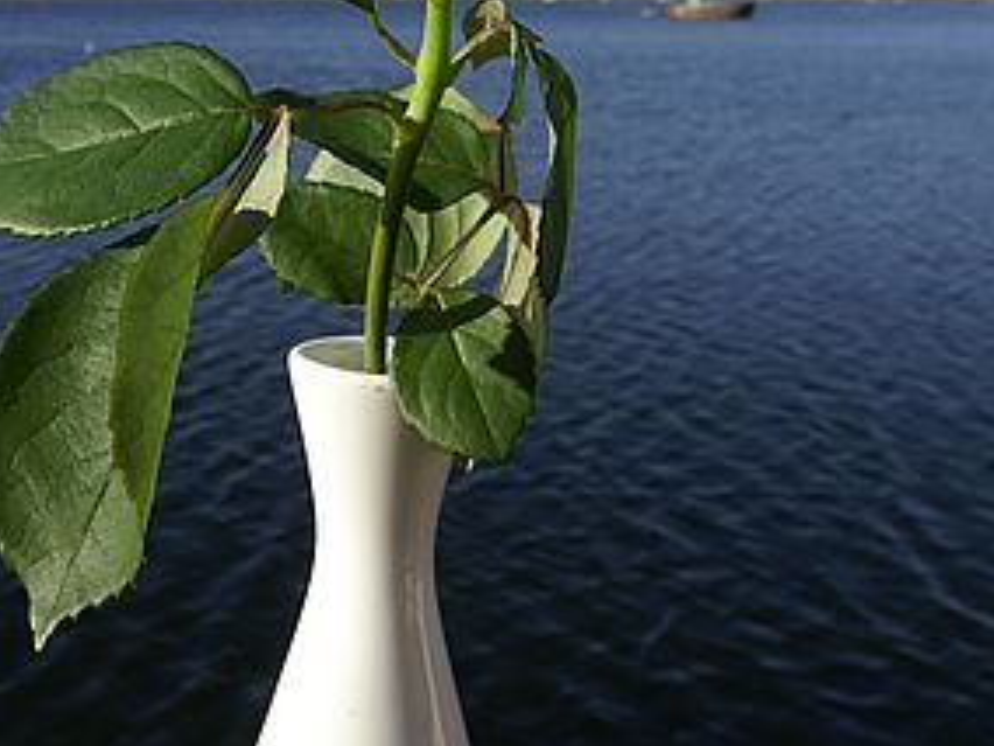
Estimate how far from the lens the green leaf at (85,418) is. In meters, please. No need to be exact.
About 0.45 meters.
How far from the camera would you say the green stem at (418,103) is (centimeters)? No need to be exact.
Approximately 47 centimeters.
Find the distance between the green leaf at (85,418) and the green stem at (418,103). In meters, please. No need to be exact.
Straight line: 0.09 meters.
